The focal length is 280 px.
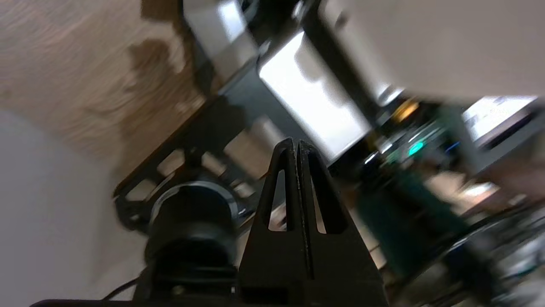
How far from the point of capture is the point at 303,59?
26.7 cm

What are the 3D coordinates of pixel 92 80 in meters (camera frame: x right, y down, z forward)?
(-0.483, -0.202, 0.740)

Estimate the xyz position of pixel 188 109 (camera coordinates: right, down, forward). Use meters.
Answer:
(-0.258, -0.145, 0.859)

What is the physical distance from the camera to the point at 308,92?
0.281 metres

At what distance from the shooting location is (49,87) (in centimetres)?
71.8

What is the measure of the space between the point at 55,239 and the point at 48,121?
0.357 metres

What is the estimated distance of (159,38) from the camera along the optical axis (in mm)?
728

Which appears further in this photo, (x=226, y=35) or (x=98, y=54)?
(x=98, y=54)

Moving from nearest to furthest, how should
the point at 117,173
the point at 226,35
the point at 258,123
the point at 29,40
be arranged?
the point at 258,123 → the point at 226,35 → the point at 29,40 → the point at 117,173

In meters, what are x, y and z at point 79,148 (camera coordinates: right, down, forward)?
(-0.581, -0.023, 0.830)

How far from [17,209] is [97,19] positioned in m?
0.466

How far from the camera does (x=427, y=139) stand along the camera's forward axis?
327 millimetres

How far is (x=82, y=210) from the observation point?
71.4cm

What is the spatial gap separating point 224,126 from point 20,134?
0.736 metres

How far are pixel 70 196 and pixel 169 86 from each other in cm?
39.1

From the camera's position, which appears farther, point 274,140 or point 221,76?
point 221,76

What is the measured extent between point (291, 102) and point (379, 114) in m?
0.102

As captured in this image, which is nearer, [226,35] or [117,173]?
[226,35]

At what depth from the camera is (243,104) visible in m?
0.278

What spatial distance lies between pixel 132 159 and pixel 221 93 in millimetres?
752

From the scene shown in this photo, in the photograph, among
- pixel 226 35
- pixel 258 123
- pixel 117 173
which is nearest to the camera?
pixel 258 123

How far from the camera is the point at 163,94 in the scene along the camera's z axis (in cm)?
81.4

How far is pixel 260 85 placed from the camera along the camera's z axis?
0.271 m
